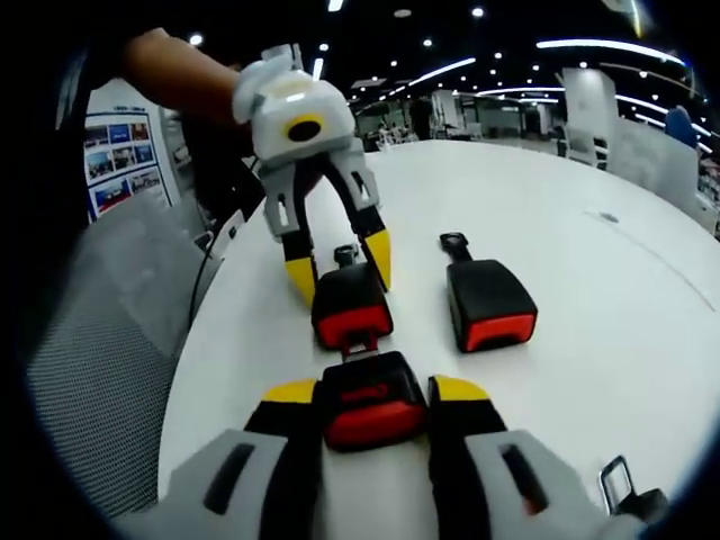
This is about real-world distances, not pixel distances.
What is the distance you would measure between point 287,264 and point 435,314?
12.1 cm

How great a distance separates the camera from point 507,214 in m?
0.281

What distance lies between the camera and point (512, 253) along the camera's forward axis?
20.7 cm

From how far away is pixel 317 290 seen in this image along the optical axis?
0.168 m

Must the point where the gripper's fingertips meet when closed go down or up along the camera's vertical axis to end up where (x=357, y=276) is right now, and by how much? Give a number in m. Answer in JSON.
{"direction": "up", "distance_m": 0.062}

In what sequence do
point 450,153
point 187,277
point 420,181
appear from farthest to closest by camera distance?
1. point 450,153
2. point 420,181
3. point 187,277

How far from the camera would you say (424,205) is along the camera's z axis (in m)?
0.354

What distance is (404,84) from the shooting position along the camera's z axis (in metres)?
4.817

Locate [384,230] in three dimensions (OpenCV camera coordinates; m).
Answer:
(0.013, -0.038, 0.190)

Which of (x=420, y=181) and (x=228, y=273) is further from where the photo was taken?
(x=420, y=181)

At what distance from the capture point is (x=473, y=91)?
14.051 feet

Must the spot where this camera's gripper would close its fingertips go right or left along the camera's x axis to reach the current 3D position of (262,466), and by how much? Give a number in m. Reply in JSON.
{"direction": "left", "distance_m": 0.032}

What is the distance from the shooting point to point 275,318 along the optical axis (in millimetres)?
198

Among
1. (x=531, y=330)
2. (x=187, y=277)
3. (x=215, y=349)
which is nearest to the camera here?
(x=531, y=330)

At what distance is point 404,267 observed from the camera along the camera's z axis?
225 mm

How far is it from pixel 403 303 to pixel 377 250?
47mm

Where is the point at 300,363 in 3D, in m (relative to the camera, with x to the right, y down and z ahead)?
(-0.046, 0.060, 0.152)

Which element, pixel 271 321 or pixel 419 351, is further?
pixel 271 321

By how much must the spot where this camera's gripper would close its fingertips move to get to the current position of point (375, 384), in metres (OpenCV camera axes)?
(-0.001, -0.010, -0.020)

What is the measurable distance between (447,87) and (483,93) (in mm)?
967

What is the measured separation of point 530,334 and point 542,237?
0.538 feet

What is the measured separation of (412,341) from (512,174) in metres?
0.524

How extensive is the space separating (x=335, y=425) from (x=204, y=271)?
0.318 meters

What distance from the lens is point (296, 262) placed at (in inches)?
7.25

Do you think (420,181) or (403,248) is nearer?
(403,248)

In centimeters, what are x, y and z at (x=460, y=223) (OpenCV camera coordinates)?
(11.7, -6.8, 28.1)

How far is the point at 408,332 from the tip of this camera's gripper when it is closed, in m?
0.047
